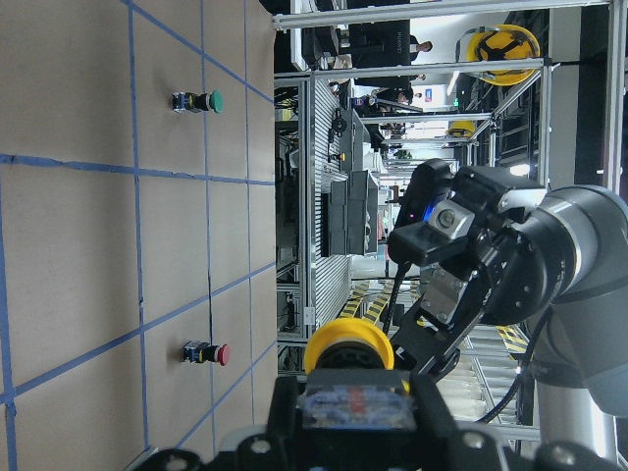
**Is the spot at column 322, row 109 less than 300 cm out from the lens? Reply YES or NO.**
YES

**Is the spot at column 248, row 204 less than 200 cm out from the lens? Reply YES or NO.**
YES

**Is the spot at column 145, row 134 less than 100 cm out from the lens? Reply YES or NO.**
YES

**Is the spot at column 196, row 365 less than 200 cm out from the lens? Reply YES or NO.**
YES

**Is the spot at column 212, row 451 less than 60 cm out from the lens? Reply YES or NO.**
NO

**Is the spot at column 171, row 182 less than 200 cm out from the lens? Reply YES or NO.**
YES

